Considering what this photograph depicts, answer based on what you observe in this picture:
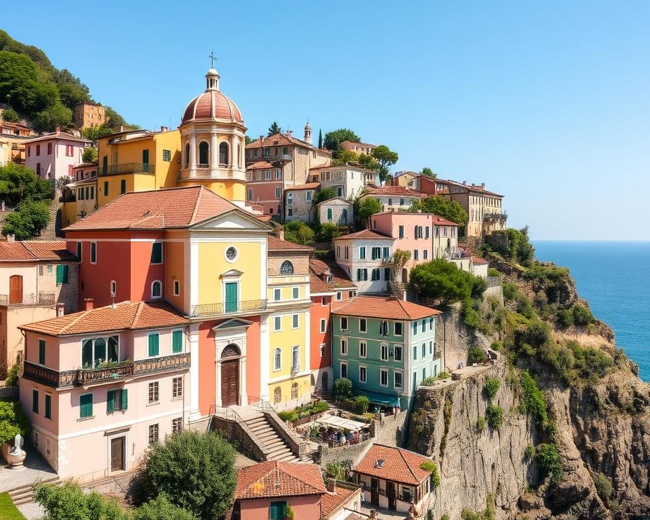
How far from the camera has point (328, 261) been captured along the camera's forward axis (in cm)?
5194

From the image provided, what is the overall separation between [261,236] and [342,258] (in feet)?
52.3

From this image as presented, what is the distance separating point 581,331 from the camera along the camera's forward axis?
6706 cm

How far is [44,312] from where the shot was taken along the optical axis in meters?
33.6

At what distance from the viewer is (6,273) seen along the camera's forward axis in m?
33.5

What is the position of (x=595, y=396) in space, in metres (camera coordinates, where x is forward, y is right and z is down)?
(58.78, 27.57, 13.85)

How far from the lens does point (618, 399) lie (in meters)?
59.8

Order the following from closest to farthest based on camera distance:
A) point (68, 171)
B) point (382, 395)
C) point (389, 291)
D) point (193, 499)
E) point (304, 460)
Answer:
point (193, 499) < point (304, 460) < point (382, 395) < point (389, 291) < point (68, 171)

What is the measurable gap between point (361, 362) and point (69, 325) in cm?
2293

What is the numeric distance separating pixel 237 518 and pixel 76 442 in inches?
323

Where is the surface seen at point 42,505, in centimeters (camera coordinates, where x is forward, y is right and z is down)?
(2127, -1042, 905)

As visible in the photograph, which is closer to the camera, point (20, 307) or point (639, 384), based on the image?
point (20, 307)

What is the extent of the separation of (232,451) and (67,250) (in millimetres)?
18122

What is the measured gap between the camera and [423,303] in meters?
51.0

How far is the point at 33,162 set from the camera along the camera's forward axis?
202 feet

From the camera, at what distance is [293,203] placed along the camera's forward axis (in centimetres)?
6630

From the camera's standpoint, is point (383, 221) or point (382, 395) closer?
point (382, 395)

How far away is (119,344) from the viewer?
1132 inches

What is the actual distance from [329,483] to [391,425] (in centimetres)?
1031

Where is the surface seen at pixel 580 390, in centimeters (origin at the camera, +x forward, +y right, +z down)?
(5850, 2592, 1316)

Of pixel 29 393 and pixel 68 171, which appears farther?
pixel 68 171

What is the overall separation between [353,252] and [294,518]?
26.4 m

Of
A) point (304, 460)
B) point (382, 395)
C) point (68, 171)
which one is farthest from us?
point (68, 171)
